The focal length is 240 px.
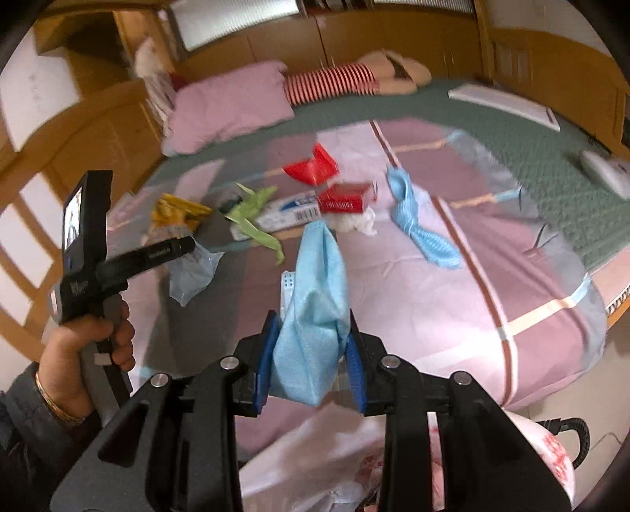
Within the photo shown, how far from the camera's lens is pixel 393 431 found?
0.048m

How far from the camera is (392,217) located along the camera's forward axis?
305 millimetres

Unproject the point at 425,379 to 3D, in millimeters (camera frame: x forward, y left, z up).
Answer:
(70, -40, -44)

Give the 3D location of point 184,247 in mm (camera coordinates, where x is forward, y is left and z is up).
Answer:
(192, 113, 7)

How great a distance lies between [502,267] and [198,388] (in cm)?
29.8

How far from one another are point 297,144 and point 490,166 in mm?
441

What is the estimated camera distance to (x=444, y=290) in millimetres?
223

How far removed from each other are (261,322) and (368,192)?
0.203 meters

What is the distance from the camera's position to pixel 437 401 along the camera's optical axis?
0.061 meters

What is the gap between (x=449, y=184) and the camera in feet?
1.087

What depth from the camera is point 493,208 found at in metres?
0.274

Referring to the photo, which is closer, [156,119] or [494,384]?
[494,384]

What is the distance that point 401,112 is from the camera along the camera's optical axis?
613mm

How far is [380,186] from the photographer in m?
0.357

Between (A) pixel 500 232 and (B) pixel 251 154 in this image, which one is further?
(B) pixel 251 154

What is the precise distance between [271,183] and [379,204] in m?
0.220

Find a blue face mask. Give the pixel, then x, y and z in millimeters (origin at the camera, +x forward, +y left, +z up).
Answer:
(319, 291), at (99, -3, -15)
